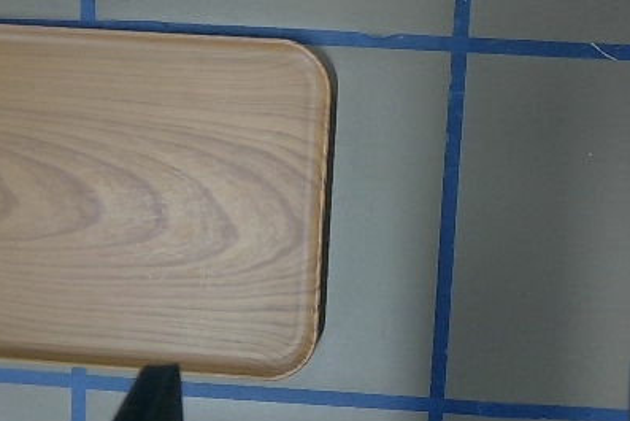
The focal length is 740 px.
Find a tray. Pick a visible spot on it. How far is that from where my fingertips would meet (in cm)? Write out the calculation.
Where the fingertips would meet: pixel (401, 381), depth ≈ 16.0 cm
Tray: pixel (83, 194), depth ≈ 49.3 cm
Forward = object depth - fingertip depth = 49.3 - 16.0 = 33.3 cm
Right of the fingertips ≈ -18.7 cm
Down from the fingertips ≈ -0.6 cm
Straight-line distance = sqrt(forward^2 + right^2 + down^2) = sqrt(33.3^2 + (-18.7)^2 + (-0.6)^2) = 38.2 cm
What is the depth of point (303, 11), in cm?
48.0
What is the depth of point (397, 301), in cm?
49.1
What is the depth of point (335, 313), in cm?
49.3
